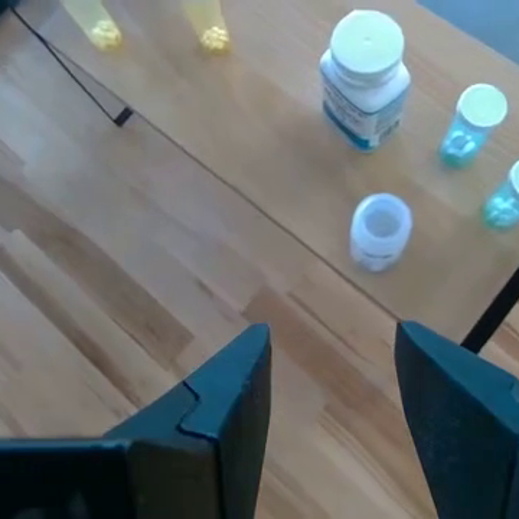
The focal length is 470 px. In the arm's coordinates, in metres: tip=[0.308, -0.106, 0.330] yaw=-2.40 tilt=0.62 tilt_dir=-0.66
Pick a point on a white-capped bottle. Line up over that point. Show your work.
White-capped bottle: at (365, 72)
Going straight down, the gripper lands at: (353, 371)
Gap right in the image ≈ 0.013 m
Gap up in the image ≈ 0.149 m
Image right, in the arm's axes = (cos(yaw), sin(yaw)) = (cos(-2.40), sin(-2.40)) = (-0.737, -0.675)
Image up, in the arm's axes = (-sin(yaw), cos(yaw)) = (0.675, -0.737)
Move = gap right × image right + gap up × image up = 0.013 × (-0.737, -0.675) + 0.149 × (0.675, -0.737) = (0.091, -0.119) m
Target = tip + move = (0.308, -0.106) + (0.091, -0.119) = (0.399, -0.225) m
Length of the move = √(0.091² + (-0.119)²) = 0.150 m
Lined up before the move (within 0.02 m)? 0.150 ≥ 0.02, so no
